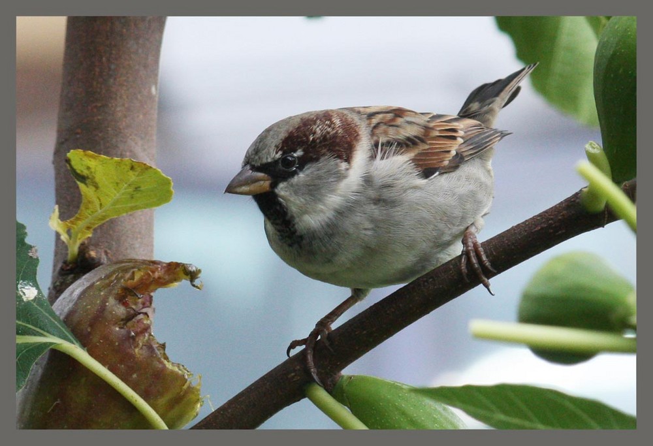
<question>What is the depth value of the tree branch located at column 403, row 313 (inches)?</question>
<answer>13.7</answer>
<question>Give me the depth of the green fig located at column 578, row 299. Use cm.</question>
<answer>33.5</answer>
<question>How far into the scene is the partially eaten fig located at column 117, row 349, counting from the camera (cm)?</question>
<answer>35.0</answer>
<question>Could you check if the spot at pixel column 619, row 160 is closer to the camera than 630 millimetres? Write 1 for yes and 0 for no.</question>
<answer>1</answer>
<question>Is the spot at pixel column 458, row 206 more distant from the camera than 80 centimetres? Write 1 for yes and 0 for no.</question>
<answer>0</answer>
